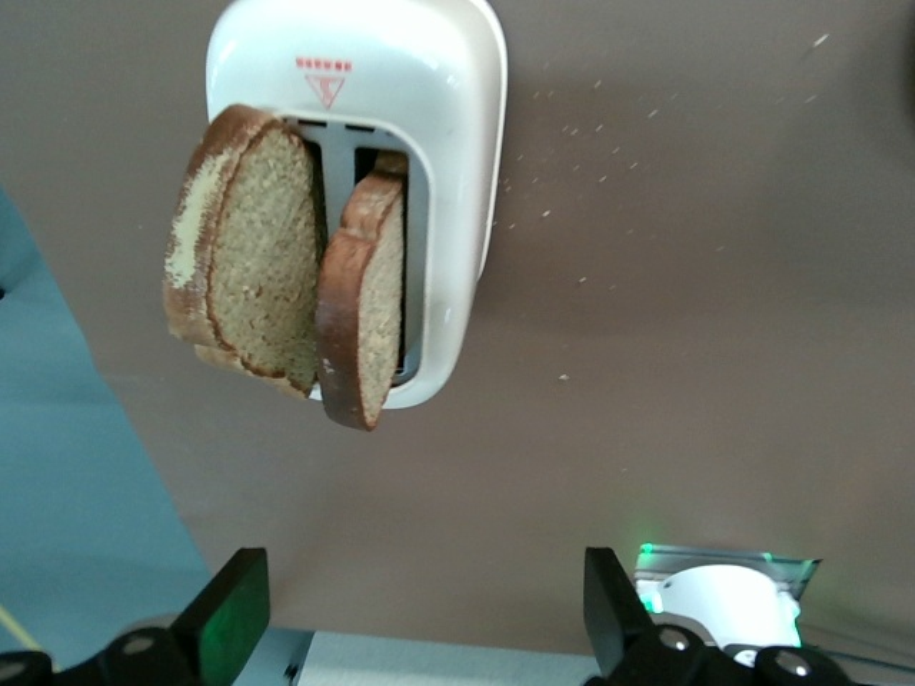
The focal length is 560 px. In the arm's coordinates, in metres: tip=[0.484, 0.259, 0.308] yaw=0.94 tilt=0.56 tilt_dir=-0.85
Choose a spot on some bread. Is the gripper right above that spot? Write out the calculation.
Bread: at (246, 242)
Where the gripper would land: (500, 187)
Offset right in the image ≈ -0.088 m
Offset up in the image ≈ 0.053 m (measured parallel to the ground, though from here the point appears below the landing spot)
Image right, in the arm's axes = (cos(yaw), sin(yaw)) = (cos(0.94), sin(0.94)) = (0.590, 0.808)
Image up, in the arm's axes = (-sin(yaw), cos(yaw)) = (-0.808, 0.590)
Move = offset right * image right + offset up * image up = -0.088 * (0.590, 0.808) + 0.053 * (-0.808, 0.590) = (-0.095, -0.040) m
Goal = tip + move = (0.484, 0.259) + (-0.095, -0.040) = (0.389, 0.219) m
Distance to move = sqrt((-0.095)^2 + (-0.040)^2) = 0.103 m
Lined up (within 0.02 m)? 0.103 >= 0.02, so no
